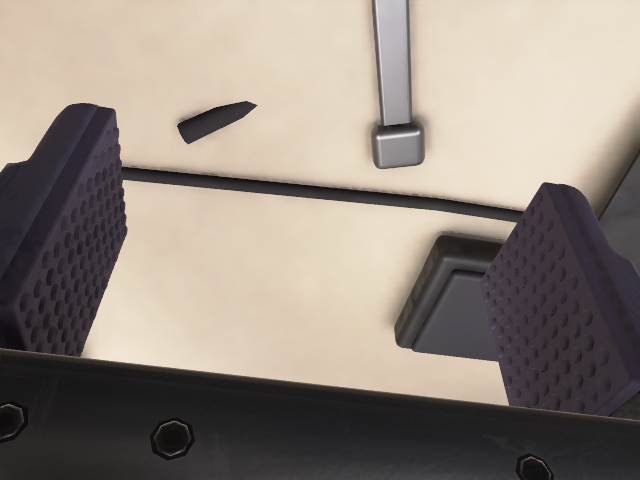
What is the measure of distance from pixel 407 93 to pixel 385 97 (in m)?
0.015

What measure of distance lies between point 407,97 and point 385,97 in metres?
0.015

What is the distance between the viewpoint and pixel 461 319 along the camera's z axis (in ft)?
1.569

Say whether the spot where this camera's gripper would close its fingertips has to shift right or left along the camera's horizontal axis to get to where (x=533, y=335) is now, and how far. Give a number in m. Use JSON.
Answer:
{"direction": "right", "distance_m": 0.046}

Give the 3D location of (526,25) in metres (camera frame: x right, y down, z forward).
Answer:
(0.126, -0.131, 0.329)

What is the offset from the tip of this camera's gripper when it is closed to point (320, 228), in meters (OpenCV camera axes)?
(0.000, -0.002, 0.324)

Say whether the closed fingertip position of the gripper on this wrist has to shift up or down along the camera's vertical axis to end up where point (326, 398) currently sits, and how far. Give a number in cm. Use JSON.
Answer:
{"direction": "down", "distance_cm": 2.7}

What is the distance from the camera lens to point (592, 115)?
0.373 meters

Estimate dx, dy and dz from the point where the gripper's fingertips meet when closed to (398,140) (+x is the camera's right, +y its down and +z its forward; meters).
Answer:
(0.054, -0.061, 0.243)

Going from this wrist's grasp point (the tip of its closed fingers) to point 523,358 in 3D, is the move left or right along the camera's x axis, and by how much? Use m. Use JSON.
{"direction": "right", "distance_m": 0.044}

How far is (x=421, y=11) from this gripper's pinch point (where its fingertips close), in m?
0.240

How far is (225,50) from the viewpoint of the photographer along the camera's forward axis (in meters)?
0.343

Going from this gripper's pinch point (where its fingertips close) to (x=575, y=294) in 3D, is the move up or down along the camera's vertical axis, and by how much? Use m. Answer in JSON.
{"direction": "down", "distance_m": 0.018}

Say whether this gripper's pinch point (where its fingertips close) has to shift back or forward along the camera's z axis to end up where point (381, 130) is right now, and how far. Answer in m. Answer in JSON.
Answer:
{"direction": "forward", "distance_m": 0.241}

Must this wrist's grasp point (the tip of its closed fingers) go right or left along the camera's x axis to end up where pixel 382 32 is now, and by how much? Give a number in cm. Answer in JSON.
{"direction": "right", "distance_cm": 3.7}

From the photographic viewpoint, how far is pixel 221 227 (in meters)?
0.456

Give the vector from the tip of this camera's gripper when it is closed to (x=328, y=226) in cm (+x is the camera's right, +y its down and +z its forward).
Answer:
(0.6, -0.4, 32.2)

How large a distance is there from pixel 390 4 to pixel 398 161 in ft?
0.359

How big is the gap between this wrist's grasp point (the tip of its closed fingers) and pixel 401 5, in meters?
0.229

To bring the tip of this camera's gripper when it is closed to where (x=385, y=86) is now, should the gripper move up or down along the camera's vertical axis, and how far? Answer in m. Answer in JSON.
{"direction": "up", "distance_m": 0.093}
